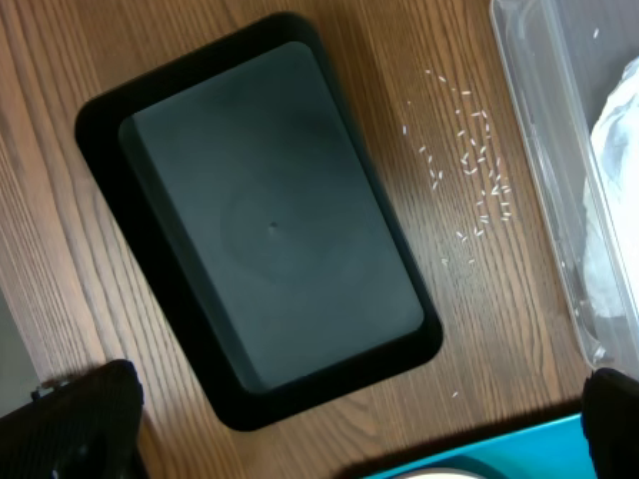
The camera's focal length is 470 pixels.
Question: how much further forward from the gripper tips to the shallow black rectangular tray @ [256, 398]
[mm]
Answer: 216 millimeters

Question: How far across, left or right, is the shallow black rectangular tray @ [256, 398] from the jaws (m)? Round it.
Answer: 0.09 meters left

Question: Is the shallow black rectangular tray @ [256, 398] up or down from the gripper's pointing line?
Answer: down

